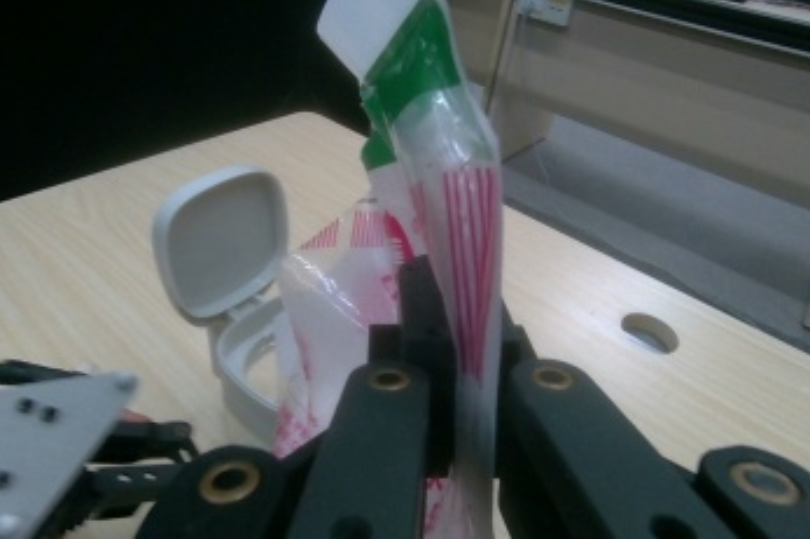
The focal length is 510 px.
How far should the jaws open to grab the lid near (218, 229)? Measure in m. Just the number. 0.076
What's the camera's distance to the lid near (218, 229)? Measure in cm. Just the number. 25.5
